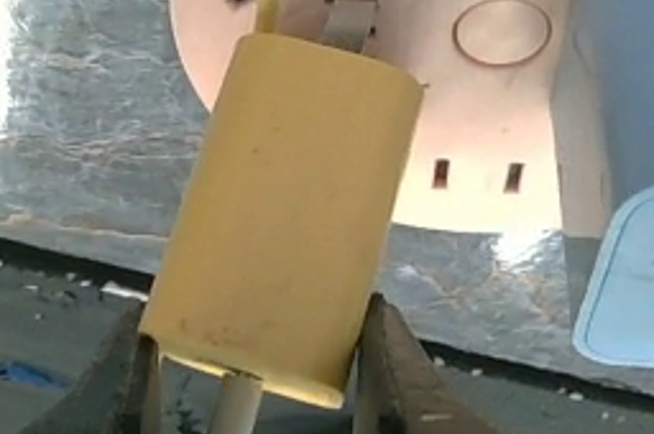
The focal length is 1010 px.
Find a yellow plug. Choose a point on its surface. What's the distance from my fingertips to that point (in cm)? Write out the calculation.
Where the fingertips would meet: at (266, 318), depth ~ 14.9 cm
Yellow plug: at (272, 259), depth ~ 12.3 cm
Ahead = object depth - fingertip depth = 12.3 - 14.9 = -2.6 cm
Right of the fingertips ~ 0.1 cm
Down from the fingertips ~ -1.0 cm
Total distance = sqrt(ahead**2 + right**2 + down**2) = sqrt((-2.6)**2 + 0.1**2 + (-1.0)**2) = 2.8 cm
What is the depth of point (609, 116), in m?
0.12
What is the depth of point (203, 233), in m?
0.12
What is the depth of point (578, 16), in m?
0.14
